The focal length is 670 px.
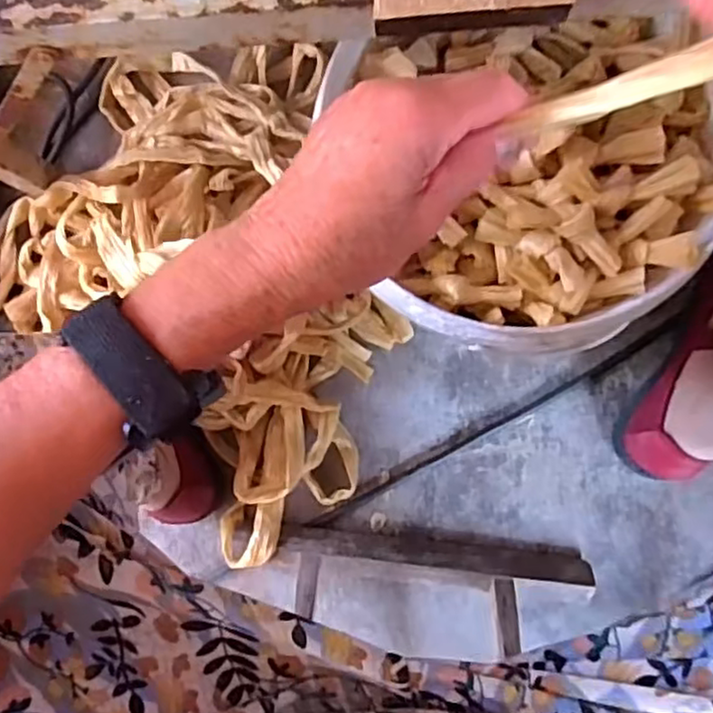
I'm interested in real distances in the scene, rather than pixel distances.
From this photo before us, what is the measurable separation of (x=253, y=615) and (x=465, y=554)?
39.1 centimetres

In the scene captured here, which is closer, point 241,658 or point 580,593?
point 241,658

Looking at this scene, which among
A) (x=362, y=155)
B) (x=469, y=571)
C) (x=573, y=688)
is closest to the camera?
(x=362, y=155)

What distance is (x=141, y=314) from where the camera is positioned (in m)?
0.23

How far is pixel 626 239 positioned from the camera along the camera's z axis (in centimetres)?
44.2

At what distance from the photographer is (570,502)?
0.67m

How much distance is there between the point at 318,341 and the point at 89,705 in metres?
0.41

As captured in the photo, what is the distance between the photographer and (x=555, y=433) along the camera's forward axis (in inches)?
26.53

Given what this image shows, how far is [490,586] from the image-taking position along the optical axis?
2.097ft

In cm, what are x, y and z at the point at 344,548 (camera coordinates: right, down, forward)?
(-1.4, 18.3, 64.6)

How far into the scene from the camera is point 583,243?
434mm

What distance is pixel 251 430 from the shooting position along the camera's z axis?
67.2 centimetres

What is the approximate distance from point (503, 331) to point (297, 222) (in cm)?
22.6

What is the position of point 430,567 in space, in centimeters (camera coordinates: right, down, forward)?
(6.5, 19.7, 64.0)

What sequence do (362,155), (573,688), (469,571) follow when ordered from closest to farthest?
1. (362,155)
2. (573,688)
3. (469,571)

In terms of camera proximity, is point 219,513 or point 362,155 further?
point 219,513

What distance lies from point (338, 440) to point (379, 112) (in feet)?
1.55

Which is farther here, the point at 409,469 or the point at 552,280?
the point at 409,469

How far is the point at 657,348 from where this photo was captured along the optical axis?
0.67 m

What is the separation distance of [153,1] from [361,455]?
0.46 m

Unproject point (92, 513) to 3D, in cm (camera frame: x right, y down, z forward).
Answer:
(-12.4, 7.3, 30.1)

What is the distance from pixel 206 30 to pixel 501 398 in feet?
1.49

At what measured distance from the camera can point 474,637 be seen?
2.188ft
